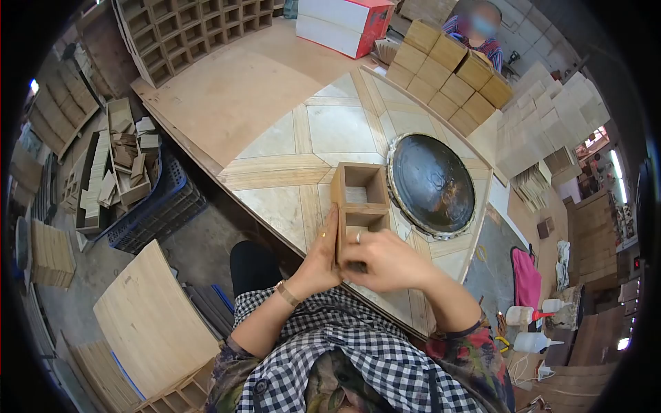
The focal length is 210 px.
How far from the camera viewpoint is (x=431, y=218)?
18.37 inches

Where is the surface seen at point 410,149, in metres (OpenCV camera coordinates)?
(0.211, -0.163, 0.512)

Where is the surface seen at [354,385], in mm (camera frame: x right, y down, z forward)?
(26, 190, 171)

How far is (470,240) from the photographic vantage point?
48.5 centimetres

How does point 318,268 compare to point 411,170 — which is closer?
point 318,268

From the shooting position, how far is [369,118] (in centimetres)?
54.1

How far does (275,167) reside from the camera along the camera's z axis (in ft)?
1.46

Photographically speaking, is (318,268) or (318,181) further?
(318,181)

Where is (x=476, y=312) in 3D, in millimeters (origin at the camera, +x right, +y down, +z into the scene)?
(231, 160, 247)

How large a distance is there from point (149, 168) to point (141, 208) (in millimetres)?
188

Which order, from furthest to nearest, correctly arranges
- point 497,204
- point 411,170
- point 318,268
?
point 497,204 → point 411,170 → point 318,268

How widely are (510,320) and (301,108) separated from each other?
883 millimetres

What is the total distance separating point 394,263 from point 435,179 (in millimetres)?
368

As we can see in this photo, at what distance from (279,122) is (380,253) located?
0.41 m

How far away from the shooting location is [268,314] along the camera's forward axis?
0.30 meters

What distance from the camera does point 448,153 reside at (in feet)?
1.79

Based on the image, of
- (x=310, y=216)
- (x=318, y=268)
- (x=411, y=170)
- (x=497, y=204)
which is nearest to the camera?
(x=318, y=268)

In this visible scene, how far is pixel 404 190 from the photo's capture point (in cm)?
47.0

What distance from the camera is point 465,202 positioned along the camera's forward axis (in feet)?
1.65

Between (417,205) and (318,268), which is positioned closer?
(318,268)

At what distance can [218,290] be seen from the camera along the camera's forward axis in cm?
92.3

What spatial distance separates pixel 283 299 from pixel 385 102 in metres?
0.60

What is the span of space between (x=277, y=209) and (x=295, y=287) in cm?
16.6
